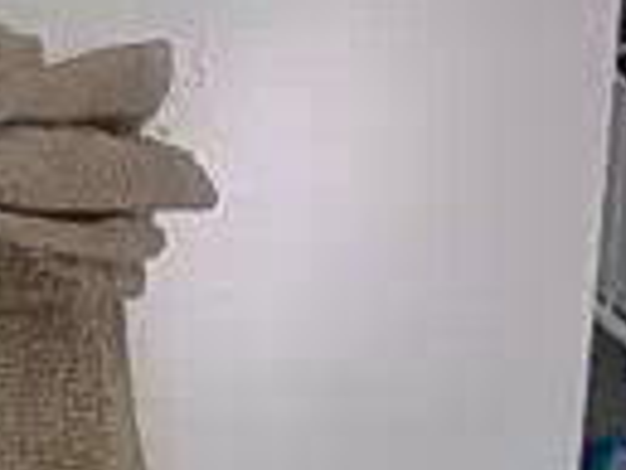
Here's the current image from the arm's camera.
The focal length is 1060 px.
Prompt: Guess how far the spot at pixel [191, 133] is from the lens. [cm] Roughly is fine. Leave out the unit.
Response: 34

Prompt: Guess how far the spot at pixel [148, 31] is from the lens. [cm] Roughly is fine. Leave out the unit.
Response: 34

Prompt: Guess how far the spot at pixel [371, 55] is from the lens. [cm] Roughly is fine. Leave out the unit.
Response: 42

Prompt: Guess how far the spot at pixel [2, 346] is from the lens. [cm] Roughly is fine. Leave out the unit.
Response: 25

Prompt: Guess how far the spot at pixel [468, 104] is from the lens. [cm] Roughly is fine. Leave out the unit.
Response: 46

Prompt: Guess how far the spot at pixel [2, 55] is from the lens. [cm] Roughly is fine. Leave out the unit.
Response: 27

